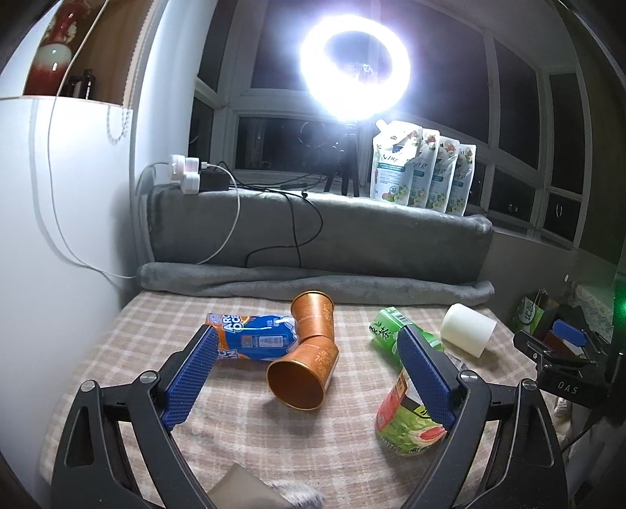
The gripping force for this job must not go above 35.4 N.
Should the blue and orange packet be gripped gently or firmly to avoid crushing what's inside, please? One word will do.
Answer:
Gently
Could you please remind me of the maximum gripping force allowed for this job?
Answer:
The maximum gripping force allowed is 35.4 N.
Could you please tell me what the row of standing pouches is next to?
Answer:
The row of standing pouches is next to the lit ring light.
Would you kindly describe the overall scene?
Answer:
Several household items lie on a checked cloth in front of a grey padded ledge, with dark windows behind. A bright ring light shines from the ledge, and black gripper arms with blue pads reach in from the bottom of the view.
farther from camera: point (268, 418) than the point at (252, 337)?
Answer:
No.
